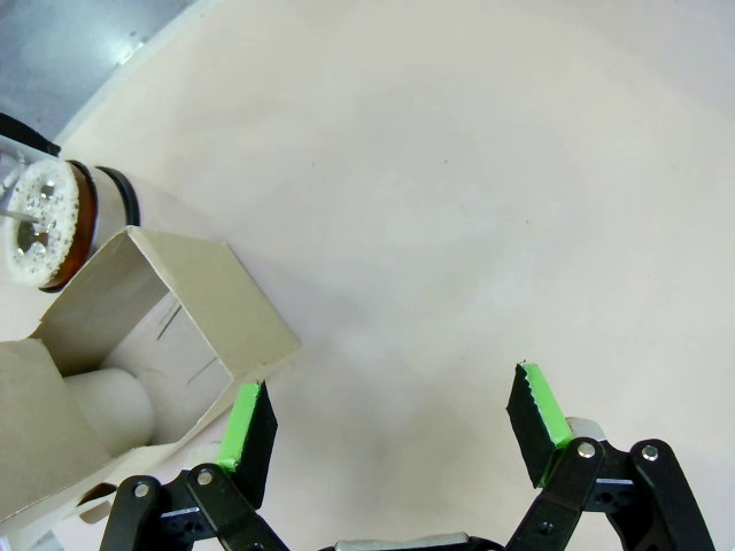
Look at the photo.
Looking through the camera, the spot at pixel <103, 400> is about 21.3 cm away.
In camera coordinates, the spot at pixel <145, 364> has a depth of 25.7 cm.
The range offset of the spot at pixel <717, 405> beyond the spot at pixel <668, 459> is 12.8 cm.
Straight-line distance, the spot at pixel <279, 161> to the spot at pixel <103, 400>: 18.6 cm.
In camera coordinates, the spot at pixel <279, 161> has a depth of 25.0 cm.
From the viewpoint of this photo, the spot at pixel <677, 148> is 21.5 cm away.
